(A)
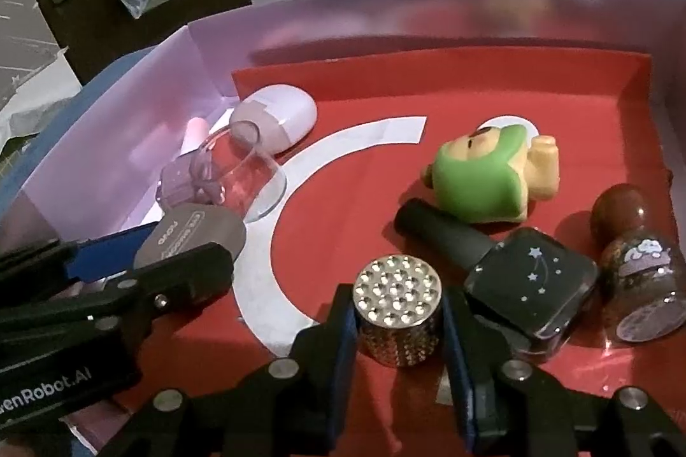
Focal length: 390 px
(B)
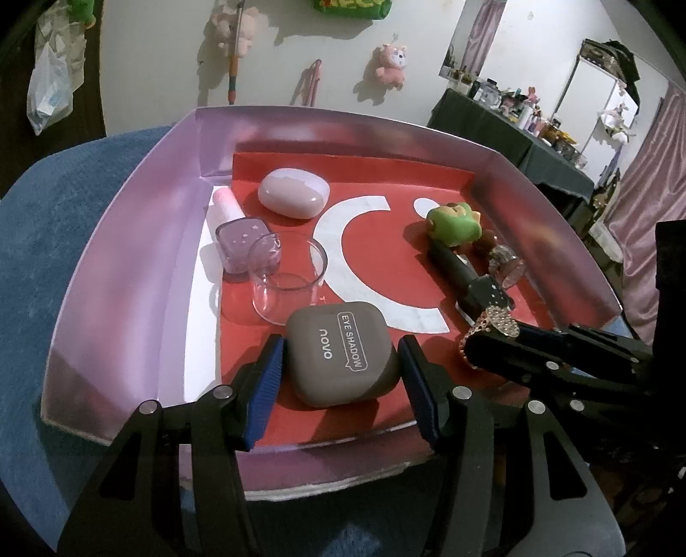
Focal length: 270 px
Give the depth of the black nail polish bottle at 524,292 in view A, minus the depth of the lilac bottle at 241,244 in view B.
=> -0.039 m
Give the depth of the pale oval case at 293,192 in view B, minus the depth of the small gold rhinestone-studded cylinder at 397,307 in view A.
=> 0.070 m
